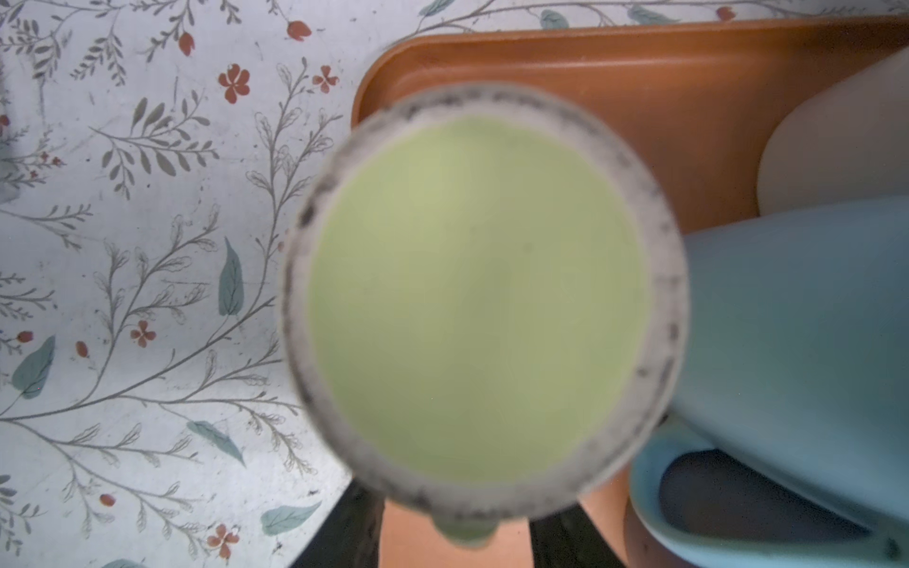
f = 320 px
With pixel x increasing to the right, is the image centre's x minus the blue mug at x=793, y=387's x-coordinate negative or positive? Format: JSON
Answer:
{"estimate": "negative"}
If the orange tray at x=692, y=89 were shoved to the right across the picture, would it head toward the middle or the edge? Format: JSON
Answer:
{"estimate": "the edge"}
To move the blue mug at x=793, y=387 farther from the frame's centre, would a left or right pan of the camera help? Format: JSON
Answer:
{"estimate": "left"}
